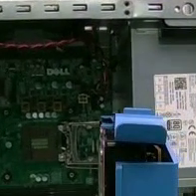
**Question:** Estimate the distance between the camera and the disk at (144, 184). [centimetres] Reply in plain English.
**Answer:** The disk at (144, 184) sits about 12.6 cm away.

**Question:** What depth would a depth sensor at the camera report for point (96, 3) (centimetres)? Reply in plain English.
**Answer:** About 30.9 cm from the camera.

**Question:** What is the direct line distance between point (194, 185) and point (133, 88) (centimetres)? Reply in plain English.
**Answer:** I get 9.5 cm.

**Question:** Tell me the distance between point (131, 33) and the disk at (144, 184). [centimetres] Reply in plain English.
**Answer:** Around 21.6 cm.

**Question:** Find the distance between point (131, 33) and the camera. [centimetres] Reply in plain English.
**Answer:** It's 32.5 cm away.

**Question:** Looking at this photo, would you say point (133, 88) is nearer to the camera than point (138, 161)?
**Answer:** Nope

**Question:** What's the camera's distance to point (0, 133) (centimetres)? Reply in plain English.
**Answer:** The camera is 46.0 cm from point (0, 133).

